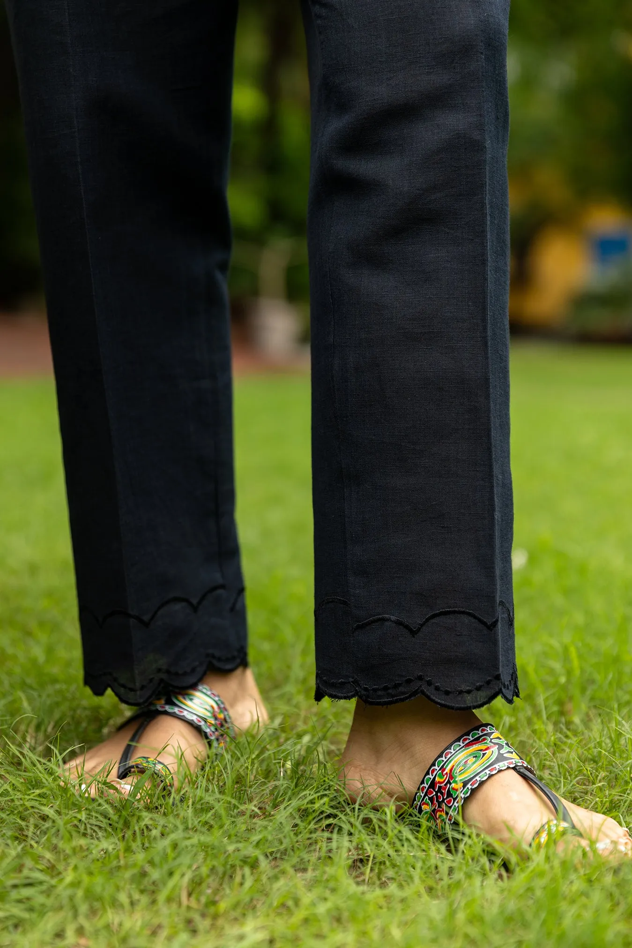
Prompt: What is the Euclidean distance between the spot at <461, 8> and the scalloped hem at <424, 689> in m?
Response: 0.59m

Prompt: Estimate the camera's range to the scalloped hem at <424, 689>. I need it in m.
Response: 1.21m

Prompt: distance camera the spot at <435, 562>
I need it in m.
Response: 1.23m

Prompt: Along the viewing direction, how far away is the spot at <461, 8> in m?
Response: 1.21m

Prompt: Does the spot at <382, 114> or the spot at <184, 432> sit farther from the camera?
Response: the spot at <184, 432>

